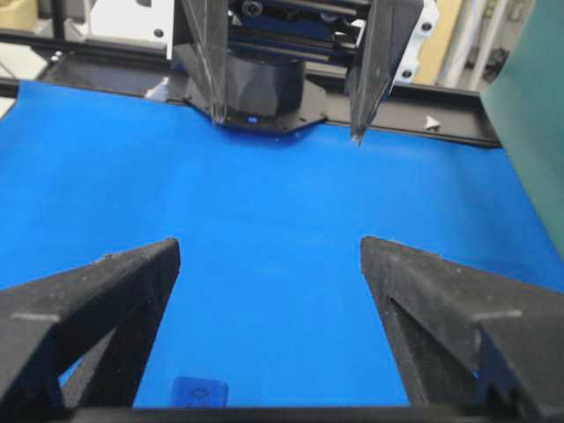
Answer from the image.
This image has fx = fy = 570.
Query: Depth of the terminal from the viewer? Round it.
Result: Not in this picture
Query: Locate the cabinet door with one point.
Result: Cabinet door not found
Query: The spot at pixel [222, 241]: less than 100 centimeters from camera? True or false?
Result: True
